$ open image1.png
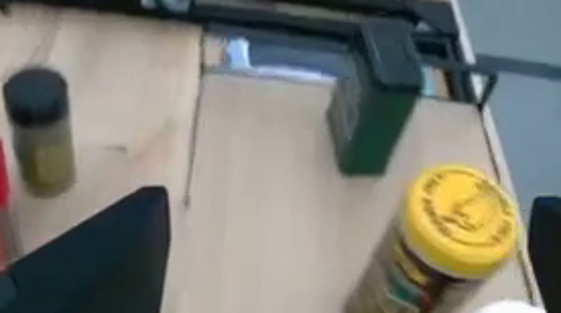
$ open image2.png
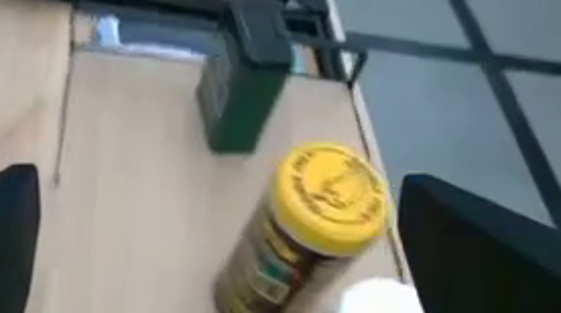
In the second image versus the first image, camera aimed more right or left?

Right.

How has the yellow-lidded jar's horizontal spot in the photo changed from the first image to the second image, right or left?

Left.

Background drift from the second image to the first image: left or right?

Right.

